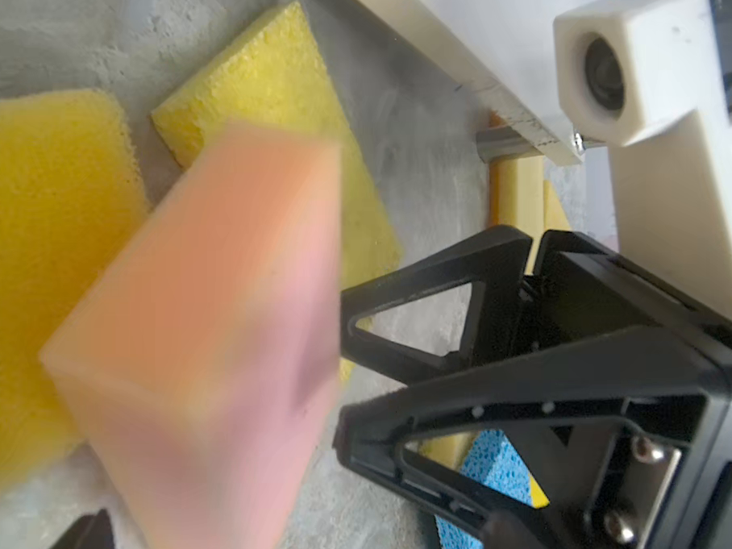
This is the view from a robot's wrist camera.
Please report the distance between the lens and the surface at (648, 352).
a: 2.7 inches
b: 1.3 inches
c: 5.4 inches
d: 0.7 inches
c

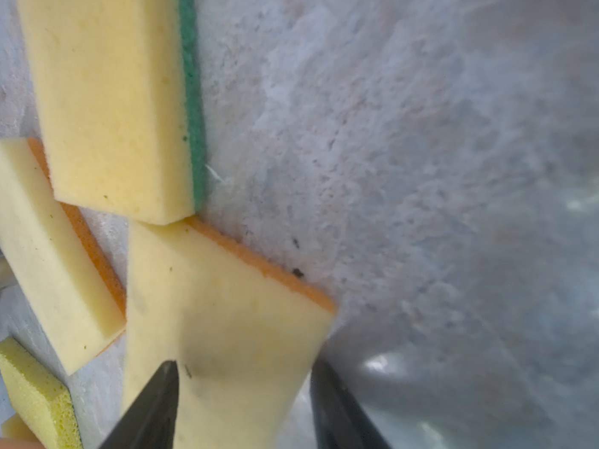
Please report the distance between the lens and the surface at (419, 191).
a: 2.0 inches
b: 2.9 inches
b

